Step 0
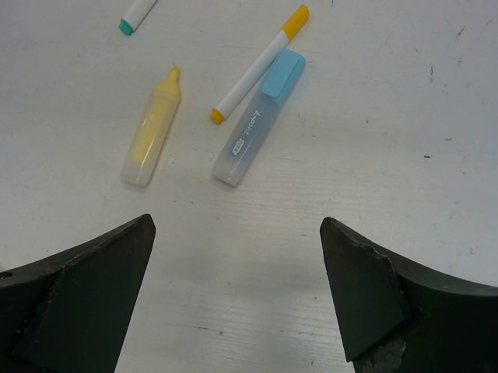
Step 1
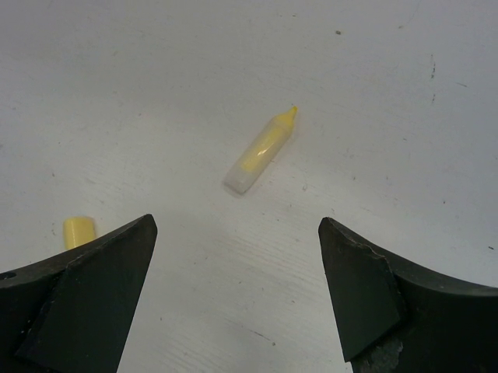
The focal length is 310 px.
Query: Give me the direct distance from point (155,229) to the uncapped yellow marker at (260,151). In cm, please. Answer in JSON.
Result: {"result_cm": 14.6}
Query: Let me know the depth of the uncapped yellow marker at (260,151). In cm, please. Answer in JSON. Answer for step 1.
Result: {"result_cm": 27.7}
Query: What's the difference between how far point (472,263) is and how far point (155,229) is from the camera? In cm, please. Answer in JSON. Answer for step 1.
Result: {"result_cm": 9.6}
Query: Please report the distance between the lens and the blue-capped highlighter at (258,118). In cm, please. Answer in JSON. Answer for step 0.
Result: {"result_cm": 23.4}
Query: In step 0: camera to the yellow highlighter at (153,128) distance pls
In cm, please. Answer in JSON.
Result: {"result_cm": 24.0}
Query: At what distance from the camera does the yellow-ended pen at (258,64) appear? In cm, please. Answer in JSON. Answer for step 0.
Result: {"result_cm": 25.0}
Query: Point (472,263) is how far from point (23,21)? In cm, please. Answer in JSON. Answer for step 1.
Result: {"result_cm": 53.1}
